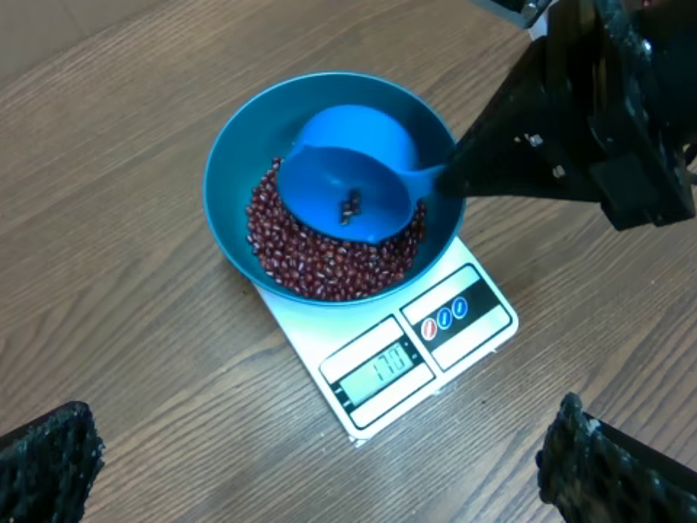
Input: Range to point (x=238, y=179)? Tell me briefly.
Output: It's about 338 mm away.
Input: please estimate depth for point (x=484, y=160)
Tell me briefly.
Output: Depth: 234 mm.
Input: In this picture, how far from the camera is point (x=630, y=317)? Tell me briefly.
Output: Approximately 375 mm.
